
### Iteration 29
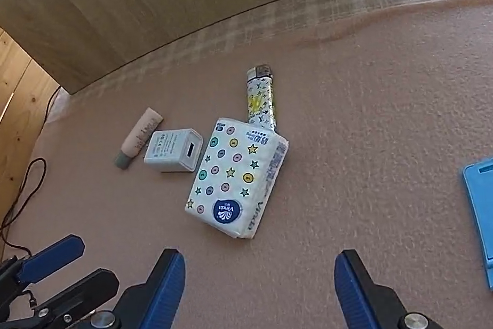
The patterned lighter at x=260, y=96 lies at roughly 27.2 cm from the camera.

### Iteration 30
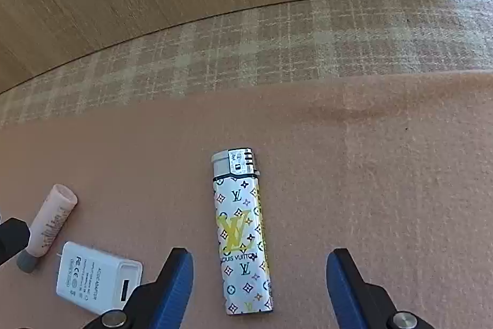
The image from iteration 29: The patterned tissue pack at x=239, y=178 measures 5.7 cm across.
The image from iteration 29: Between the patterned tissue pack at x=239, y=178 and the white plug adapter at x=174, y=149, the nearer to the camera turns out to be the patterned tissue pack.
